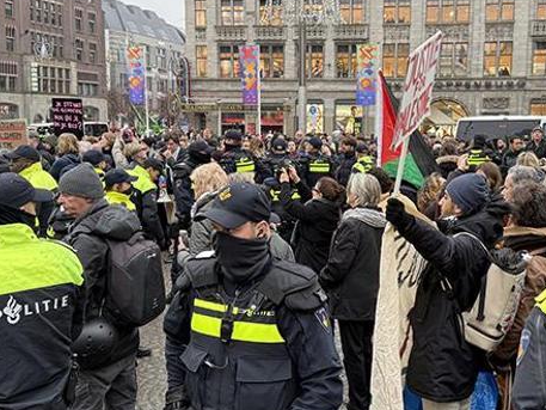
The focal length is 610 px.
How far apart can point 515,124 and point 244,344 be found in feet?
65.4

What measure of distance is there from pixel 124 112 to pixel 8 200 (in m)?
80.1

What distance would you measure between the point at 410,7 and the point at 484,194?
37.9 meters

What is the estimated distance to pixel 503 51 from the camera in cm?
3743

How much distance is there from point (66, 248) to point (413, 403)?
2411mm

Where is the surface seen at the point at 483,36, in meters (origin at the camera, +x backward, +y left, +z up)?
(-37.52, -13.33, 10.69)

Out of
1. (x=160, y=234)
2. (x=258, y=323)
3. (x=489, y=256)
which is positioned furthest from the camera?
(x=160, y=234)

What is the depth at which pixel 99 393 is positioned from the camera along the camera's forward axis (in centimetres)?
420

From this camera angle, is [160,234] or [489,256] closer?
[489,256]

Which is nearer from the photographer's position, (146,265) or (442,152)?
(146,265)

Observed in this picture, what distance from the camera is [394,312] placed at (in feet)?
11.4

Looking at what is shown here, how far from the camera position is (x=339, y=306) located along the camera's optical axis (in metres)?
5.15

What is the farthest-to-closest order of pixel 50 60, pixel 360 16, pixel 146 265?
pixel 50 60 → pixel 360 16 → pixel 146 265

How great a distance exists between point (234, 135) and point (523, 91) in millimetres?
32594

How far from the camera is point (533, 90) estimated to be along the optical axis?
121 feet

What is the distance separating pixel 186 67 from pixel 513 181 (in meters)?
40.8

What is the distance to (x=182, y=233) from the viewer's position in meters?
5.35

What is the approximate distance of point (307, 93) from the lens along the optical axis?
40.7 metres

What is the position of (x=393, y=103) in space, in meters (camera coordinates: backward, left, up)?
(-6.12, -1.23, 1.04)

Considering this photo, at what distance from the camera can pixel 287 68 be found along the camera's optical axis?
4069cm

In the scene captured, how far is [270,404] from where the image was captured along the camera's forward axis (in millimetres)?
2789

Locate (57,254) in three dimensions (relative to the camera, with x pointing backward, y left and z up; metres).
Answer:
(-3.48, 1.18, -0.27)

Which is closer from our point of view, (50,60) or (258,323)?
(258,323)
